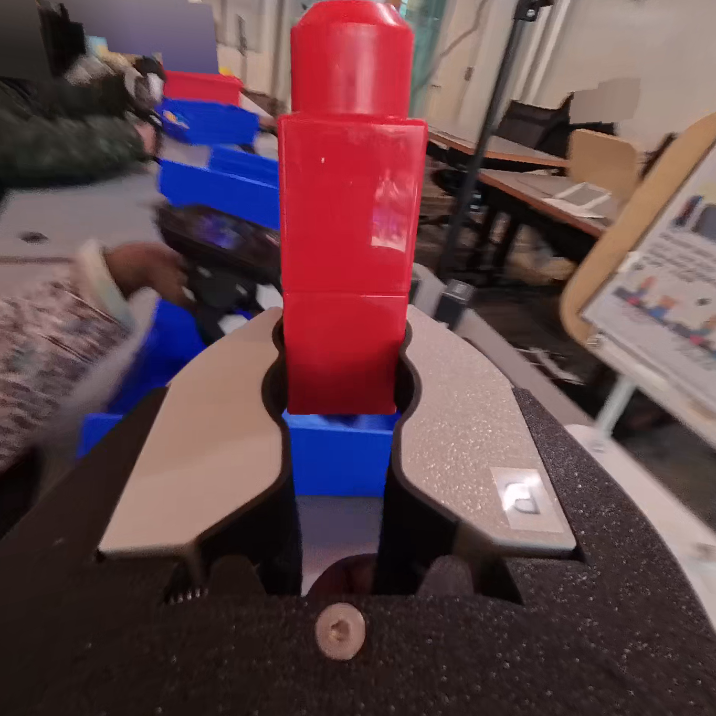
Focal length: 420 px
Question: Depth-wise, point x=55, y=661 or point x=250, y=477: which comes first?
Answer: point x=55, y=661

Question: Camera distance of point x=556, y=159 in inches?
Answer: 97.1in

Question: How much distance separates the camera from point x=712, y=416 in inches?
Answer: 13.8in

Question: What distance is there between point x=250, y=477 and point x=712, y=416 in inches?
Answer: 16.1in

